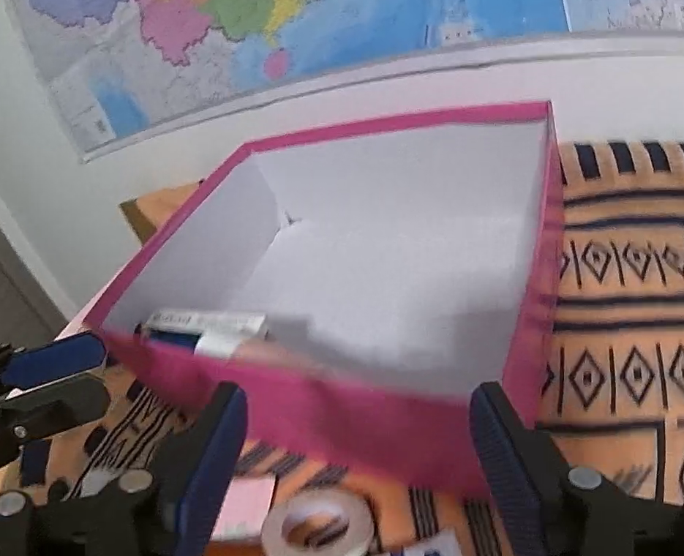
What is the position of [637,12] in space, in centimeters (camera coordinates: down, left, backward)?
(-19.2, -21.0, -22.9)

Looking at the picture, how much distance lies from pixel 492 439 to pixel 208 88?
0.49 m

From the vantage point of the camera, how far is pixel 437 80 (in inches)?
13.82

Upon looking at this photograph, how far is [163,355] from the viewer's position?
0.23 meters

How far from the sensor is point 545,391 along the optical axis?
0.24 m

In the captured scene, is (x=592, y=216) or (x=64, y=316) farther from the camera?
(x=64, y=316)

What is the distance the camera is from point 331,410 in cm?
18.9

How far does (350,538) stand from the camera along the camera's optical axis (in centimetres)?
19.9

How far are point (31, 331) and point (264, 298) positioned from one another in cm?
130.2

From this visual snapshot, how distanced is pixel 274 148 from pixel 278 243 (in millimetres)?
99

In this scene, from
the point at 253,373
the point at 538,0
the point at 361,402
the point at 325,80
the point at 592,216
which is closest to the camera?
the point at 361,402

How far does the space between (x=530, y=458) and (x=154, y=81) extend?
0.58 metres

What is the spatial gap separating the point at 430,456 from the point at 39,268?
1.50m

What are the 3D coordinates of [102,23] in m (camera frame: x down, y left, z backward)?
(-0.336, 0.320, -0.464)

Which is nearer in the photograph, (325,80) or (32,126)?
(325,80)

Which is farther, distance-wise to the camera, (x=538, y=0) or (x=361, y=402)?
(x=538, y=0)

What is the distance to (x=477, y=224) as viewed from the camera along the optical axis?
370mm

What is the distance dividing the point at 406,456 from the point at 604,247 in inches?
8.70

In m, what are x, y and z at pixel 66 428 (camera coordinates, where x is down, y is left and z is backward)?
(0.056, 0.104, -0.139)

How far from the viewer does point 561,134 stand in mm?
327

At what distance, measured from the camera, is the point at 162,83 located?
0.49 meters

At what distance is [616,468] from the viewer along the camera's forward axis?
0.611 ft

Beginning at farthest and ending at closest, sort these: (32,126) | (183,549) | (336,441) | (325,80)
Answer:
(32,126)
(325,80)
(336,441)
(183,549)
